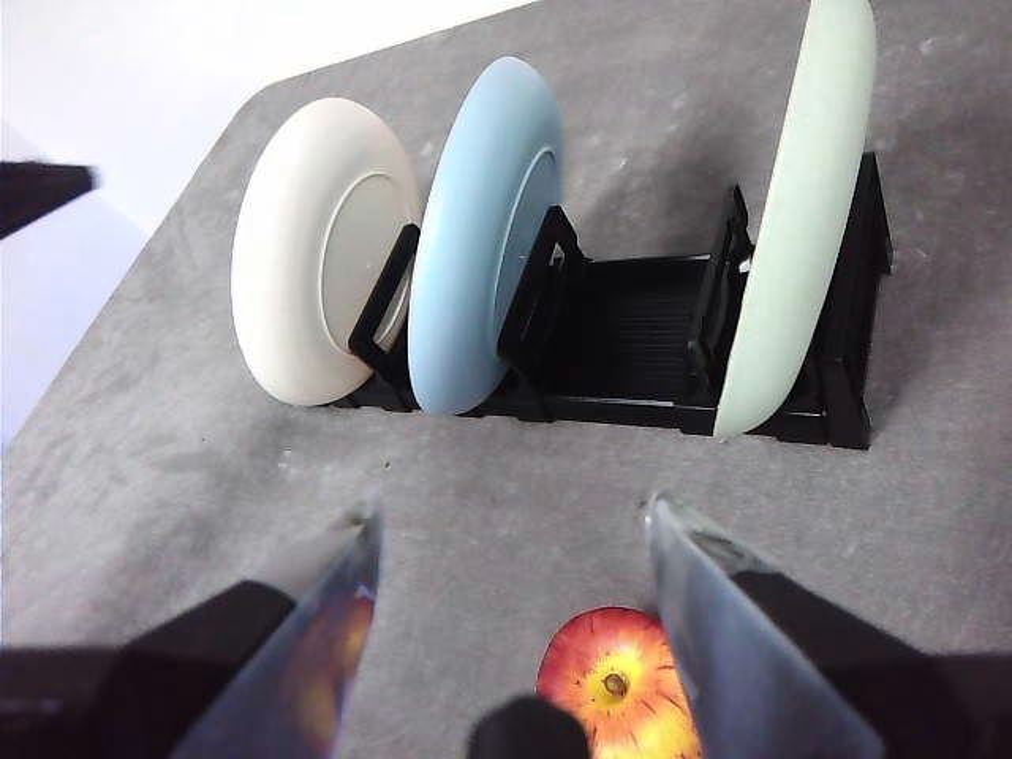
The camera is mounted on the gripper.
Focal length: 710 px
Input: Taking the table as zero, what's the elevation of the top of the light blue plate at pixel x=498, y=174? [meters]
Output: about 0.186 m
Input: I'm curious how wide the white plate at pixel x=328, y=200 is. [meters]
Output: about 0.099 m
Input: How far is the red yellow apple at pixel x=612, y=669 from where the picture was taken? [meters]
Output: about 0.288 m
